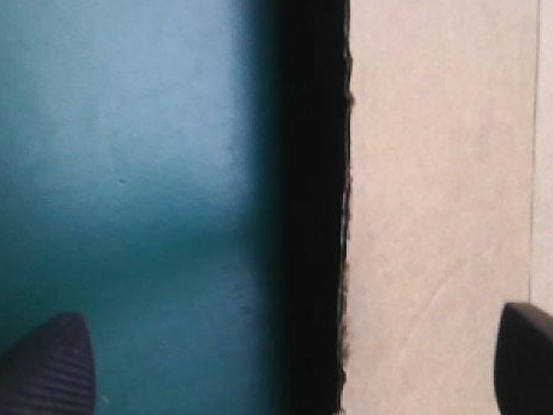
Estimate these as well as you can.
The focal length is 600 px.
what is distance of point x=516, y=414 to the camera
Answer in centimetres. About 11.0 cm from the camera.
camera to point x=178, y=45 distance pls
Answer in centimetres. I'd say 14.3 cm.
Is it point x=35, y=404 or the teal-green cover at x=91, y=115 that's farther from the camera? The teal-green cover at x=91, y=115 is farther.
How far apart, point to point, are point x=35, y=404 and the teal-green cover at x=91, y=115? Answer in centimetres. 6.5 cm or so.
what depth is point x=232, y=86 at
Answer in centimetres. It's roughly 15.1 cm from the lens.
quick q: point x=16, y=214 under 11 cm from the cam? No.
